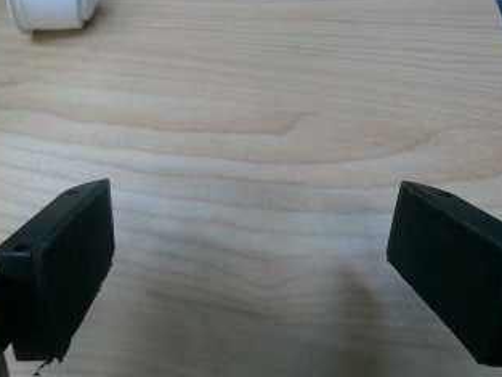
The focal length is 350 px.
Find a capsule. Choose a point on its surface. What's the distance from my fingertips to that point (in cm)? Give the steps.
Where the fingertips would meet: pixel (243, 204), depth ≈ 11.2 cm
Capsule: pixel (55, 10), depth ≈ 16.0 cm
Forward = object depth - fingertip depth = 16.0 - 11.2 = 4.8 cm
Right of the fingertips ≈ -8.3 cm
Down from the fingertips ≈ -8.7 cm
Total distance = sqrt(forward^2 + right^2 + down^2) = sqrt(4.8^2 + (-8.3)^2 + (-8.7)^2) = 12.9 cm
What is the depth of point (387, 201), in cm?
12.5
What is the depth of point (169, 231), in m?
0.122
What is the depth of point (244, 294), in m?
0.110
